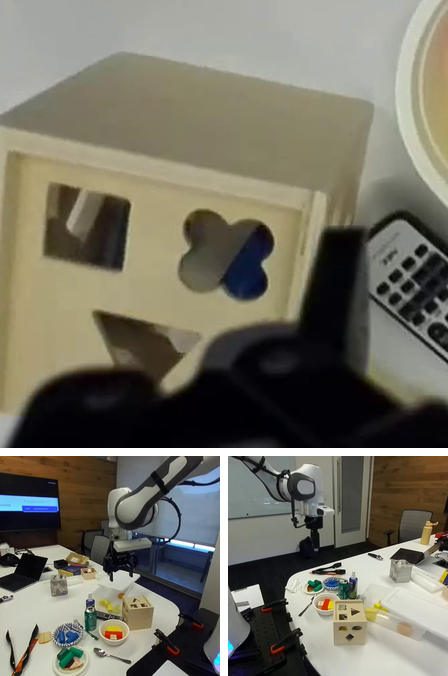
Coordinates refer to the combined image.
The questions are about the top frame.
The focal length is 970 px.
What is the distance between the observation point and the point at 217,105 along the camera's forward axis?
47.7 centimetres

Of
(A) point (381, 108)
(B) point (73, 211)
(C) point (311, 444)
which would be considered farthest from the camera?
(A) point (381, 108)

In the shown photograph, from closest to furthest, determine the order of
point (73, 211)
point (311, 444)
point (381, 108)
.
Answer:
point (311, 444), point (73, 211), point (381, 108)

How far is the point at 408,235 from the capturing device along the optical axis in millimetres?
527

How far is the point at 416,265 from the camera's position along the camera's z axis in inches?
20.99

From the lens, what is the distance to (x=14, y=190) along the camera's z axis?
443mm

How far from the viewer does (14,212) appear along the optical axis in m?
0.449

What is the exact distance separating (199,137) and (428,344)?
200 mm

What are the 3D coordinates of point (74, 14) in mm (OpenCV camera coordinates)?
(-76, -111, 537)

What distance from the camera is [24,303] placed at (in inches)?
18.34

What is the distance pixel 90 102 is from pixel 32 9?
0.108 metres

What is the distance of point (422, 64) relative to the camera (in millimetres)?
465

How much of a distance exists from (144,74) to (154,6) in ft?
0.140

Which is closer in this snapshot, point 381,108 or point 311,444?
point 311,444

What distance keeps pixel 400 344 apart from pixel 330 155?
17.5 cm

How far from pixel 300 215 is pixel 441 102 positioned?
0.128m

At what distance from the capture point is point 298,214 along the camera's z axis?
0.405 metres

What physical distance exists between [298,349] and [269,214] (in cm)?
29.6

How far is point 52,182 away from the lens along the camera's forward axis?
1.434ft

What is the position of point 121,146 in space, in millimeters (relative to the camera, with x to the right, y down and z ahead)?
(-40, -32, 411)

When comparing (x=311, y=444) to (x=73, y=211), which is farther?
(x=73, y=211)

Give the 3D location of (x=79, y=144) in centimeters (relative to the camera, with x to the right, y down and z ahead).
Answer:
(-5.5, -3.3, 41.2)
